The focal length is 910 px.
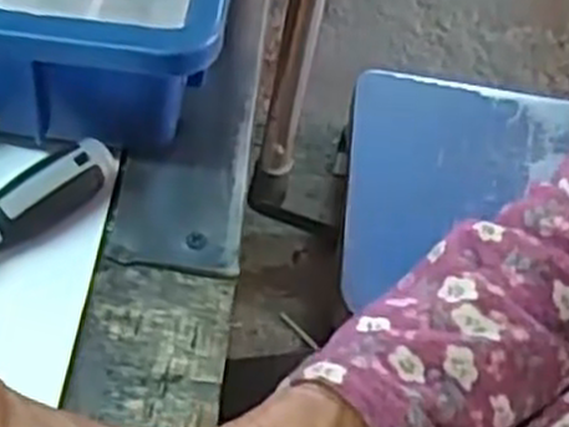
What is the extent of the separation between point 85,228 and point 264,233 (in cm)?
89.9

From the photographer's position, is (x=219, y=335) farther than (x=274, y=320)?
No

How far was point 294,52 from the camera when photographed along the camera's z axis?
1008mm

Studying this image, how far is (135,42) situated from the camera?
31.6cm

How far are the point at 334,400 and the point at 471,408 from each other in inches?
1.64

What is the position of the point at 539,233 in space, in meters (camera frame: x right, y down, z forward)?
(0.083, 0.006, 0.308)

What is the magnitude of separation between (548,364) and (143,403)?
13.3cm

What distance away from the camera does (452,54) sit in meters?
1.561

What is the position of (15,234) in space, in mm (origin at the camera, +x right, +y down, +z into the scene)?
(-102, 8, 339)

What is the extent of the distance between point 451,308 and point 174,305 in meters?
0.111

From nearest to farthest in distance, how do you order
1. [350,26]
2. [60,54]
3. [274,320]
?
[60,54] < [274,320] < [350,26]

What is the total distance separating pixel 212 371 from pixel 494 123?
97.7 centimetres

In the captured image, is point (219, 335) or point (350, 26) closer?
point (219, 335)

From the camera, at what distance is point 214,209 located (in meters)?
0.369

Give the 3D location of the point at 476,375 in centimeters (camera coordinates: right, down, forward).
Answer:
(5.4, 4.6, 27.2)

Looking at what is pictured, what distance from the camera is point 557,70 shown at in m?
1.531

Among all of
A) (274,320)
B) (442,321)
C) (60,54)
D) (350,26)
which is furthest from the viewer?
(350,26)

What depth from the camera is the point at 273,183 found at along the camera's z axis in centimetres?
116.7

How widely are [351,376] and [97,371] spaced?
108 mm

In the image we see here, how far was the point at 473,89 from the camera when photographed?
129.8 cm

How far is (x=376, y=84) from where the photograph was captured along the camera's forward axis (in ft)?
4.170

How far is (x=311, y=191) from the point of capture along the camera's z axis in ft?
3.956
